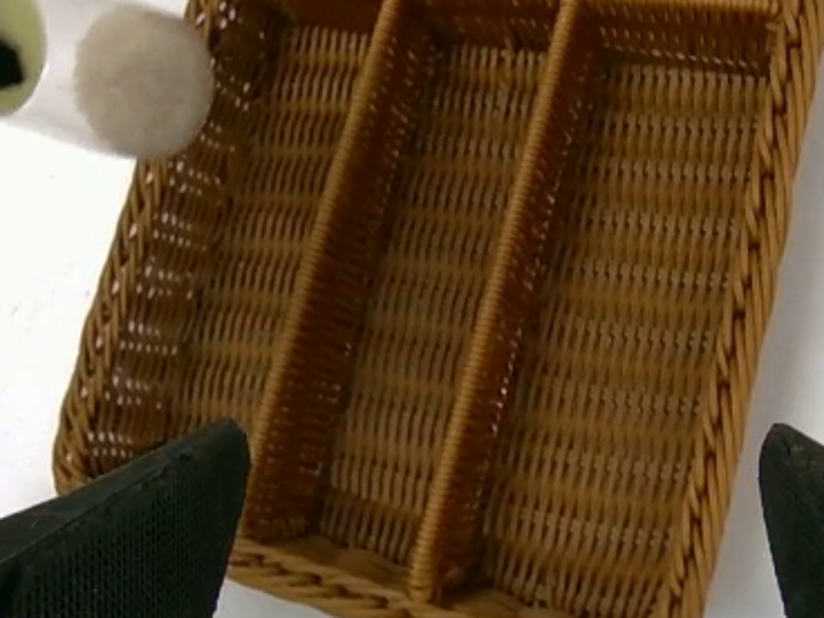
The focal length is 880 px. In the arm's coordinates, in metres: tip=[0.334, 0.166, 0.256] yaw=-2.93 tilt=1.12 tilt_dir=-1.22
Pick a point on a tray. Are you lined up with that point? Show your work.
Tray: pixel (462, 242)
Going straight down, the gripper lands at: (684, 494)
Offset right in the image ≈ -0.100 m
Offset up in the image ≈ 0.118 m
Image right, in the arm's axes = (cos(yaw), sin(yaw)) = (cos(-2.93), sin(-2.93)) = (-0.978, -0.210)
Image up, in the arm's axes = (-sin(yaw), cos(yaw)) = (0.210, -0.978)
Move = offset right × image right + offset up × image up = -0.100 × (-0.978, -0.210) + 0.118 × (0.210, -0.978) = (0.123, -0.094) m
Target = tip + move = (0.334, 0.166) + (0.123, -0.094) = (0.457, 0.072) m
Distance to move = √(0.123² + (-0.094)²) = 0.155 m
Lined up (within 0.02 m)? 0.155 ≥ 0.02, so no
